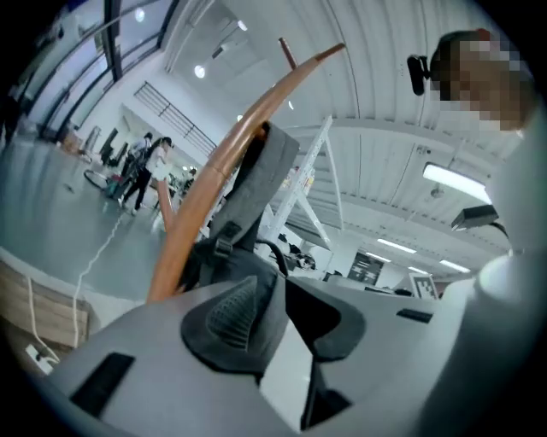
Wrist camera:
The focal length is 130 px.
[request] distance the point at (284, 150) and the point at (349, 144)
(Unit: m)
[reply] Around 2.119 m, point to point.
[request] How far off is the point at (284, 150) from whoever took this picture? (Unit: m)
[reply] Somewhere near 0.176 m.
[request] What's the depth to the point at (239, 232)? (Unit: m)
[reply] About 0.173 m from the camera.
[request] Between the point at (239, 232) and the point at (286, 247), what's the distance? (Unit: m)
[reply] 1.097 m
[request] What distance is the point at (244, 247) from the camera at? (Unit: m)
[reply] Depth: 0.225 m.
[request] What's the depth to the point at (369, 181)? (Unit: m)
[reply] It's about 2.098 m away.
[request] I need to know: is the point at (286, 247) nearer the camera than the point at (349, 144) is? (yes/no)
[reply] yes
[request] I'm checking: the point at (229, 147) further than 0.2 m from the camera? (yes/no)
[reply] no
